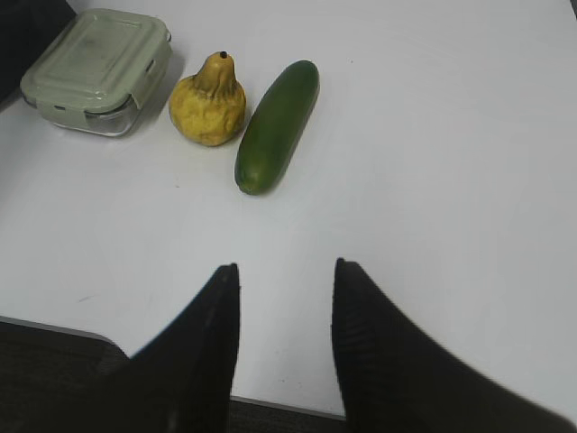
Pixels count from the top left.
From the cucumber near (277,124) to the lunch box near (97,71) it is 16.9 centimeters.
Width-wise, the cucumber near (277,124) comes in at 5.2 centimeters.
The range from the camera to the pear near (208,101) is 39.4 centimeters.
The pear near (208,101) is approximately 7.1 centimeters in width.
